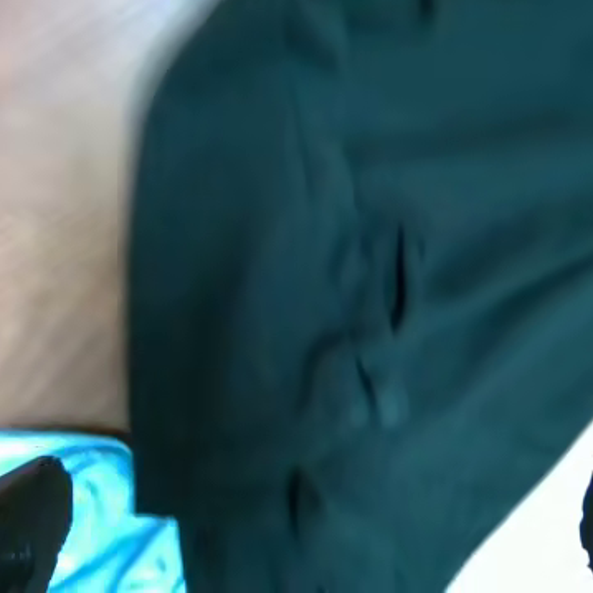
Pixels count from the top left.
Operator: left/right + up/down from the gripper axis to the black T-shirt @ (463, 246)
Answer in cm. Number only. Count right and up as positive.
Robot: [7.0, -2.9]
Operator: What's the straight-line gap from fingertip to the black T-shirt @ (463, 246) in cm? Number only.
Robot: 21.0
